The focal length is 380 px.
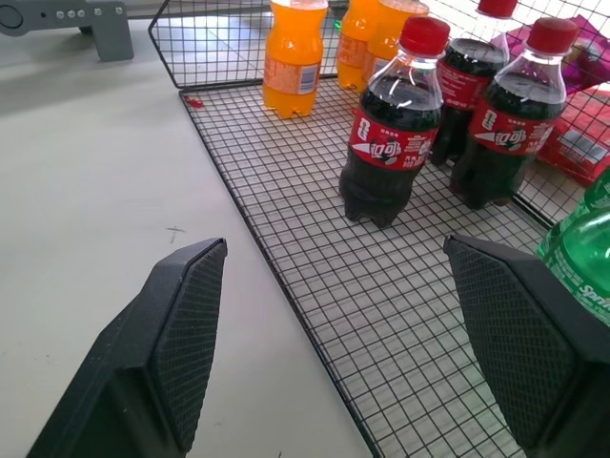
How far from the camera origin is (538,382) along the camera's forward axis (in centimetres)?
6.4

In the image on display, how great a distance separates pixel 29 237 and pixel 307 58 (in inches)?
11.47

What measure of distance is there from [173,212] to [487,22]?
0.309 m

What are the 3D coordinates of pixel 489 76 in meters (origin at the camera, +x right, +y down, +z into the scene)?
(0.163, -0.131, 0.322)

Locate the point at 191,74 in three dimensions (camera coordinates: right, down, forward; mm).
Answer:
(-139, -196, 479)

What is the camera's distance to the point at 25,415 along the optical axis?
0.629ft

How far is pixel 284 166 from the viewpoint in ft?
1.211

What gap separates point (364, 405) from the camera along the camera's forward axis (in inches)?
8.44

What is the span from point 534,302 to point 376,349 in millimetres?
189

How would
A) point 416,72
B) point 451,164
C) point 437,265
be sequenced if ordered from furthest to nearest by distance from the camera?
point 451,164 → point 437,265 → point 416,72

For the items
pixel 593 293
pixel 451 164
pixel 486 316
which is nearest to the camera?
pixel 486 316

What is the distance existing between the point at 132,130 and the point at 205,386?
1.185 ft

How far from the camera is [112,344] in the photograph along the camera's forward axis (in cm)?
6.1

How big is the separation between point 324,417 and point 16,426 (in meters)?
0.157

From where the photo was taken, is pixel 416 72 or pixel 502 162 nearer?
pixel 416 72

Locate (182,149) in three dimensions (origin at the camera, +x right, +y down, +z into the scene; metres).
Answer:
(-0.115, -0.077, 0.367)

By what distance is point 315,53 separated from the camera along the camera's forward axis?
380mm

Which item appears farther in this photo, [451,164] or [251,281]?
[451,164]

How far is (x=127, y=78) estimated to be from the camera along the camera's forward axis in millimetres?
452

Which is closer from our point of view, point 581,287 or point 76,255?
point 581,287

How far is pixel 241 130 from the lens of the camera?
1.323ft

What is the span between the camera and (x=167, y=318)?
0.214 feet

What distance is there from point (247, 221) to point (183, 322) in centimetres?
23.7
